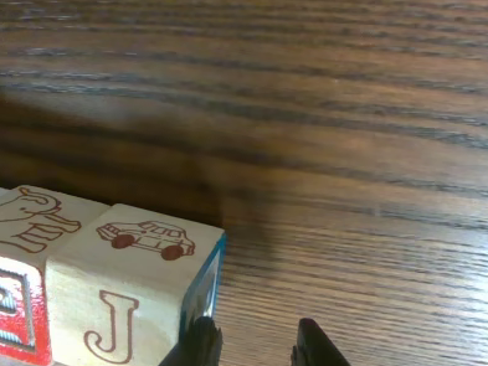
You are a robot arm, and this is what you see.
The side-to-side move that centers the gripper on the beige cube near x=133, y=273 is twenty-four millimetres to the left.
